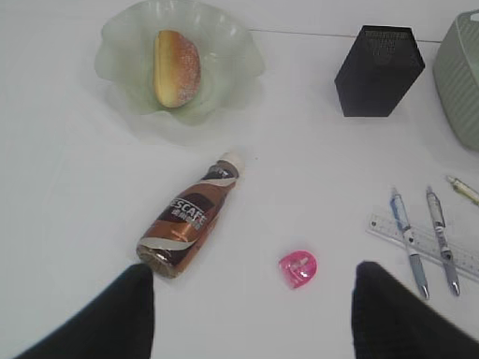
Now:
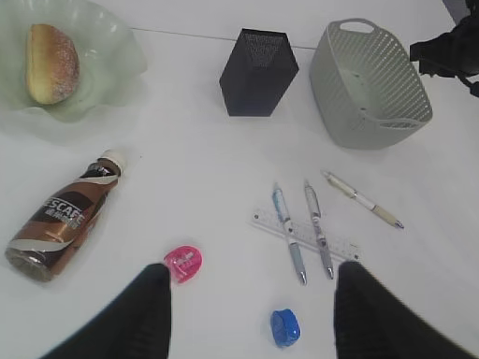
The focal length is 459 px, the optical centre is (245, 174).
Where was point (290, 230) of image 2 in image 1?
[410, 240]
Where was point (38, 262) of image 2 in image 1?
[165, 259]
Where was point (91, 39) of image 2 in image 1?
[211, 43]
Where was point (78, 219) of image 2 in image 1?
[200, 220]
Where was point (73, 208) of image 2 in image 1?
[196, 209]
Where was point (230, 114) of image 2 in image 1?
[345, 115]
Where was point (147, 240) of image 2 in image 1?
[262, 243]
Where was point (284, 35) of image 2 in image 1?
[409, 30]
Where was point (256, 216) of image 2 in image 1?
[374, 223]
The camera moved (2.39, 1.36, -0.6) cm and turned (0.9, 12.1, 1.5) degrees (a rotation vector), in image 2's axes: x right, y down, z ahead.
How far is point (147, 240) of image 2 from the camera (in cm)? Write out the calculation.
Match in image 1: (262, 243)
Lens distortion: small
Without the rotation = (262, 243) rotated by (-0.9, -12.1, -1.5) degrees = (166, 252)
Disparity in x = 166 - 147 = 19 px
Pixels from centre = 166 - 245 = -79 px
Depth = (focal length * move right - pixels from centre * move ahead) / disparity = (459 * 2.39 - (-79) * (-0.6)) / 19 = (1097.01 - 47.4) / 19 = 1049.61 / 19 = 55.2 cm
